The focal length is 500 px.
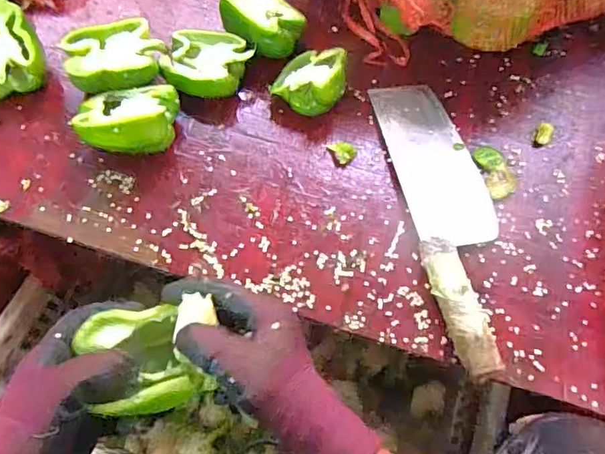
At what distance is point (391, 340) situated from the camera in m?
0.458

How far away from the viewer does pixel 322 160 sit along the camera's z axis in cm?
52.9

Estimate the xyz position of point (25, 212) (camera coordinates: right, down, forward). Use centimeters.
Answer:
(-26.9, -1.4, 48.2)

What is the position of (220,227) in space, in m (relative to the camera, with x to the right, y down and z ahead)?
(-0.081, 0.000, 0.489)

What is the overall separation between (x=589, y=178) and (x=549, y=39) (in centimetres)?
20.5

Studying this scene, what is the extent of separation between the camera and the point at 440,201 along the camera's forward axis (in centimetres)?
51.7

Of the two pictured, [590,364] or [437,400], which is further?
[437,400]

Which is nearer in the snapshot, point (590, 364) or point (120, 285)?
point (590, 364)

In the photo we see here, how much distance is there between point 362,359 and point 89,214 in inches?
15.13

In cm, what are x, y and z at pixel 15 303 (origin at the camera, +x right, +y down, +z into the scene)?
(-30.7, 8.1, 53.7)

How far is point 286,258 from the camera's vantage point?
479 mm

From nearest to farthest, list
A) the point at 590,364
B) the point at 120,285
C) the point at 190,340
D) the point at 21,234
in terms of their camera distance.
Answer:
the point at 190,340 < the point at 590,364 < the point at 21,234 < the point at 120,285

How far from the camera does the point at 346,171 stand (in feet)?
1.727

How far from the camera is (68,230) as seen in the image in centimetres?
47.7

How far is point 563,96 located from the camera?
59.9 cm

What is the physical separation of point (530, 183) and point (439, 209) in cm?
11.3

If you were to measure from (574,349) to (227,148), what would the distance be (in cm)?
38.8

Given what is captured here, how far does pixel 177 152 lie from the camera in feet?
1.704

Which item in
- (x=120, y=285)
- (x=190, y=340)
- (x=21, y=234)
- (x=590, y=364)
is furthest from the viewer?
(x=120, y=285)

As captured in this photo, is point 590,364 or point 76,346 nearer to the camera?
point 76,346

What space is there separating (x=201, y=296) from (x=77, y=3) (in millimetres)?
487

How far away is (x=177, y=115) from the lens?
0.531m

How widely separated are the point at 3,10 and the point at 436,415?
27.28 inches
